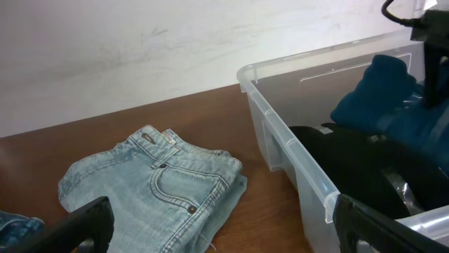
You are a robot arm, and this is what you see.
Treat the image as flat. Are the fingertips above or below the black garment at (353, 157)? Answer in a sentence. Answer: The fingertips appear below the black garment at (353, 157) in the image.
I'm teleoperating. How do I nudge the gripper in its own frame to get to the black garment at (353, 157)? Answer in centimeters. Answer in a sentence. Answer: It's 13.8 centimetres right, 6.5 centimetres down and 13.5 centimetres forward in the gripper's frame.
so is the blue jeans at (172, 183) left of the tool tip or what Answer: Yes
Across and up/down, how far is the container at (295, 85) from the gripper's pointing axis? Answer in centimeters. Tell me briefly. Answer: You'd move 11.0 centimetres right and 2.7 centimetres down.
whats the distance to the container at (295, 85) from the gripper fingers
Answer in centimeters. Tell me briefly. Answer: About 30.3 centimetres straight-line.
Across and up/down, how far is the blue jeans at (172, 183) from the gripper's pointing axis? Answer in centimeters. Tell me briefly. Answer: Move the gripper 7.0 centimetres left and 12.7 centimetres down.
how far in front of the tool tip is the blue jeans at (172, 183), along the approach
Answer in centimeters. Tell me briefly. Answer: The blue jeans at (172, 183): 16.6 centimetres.
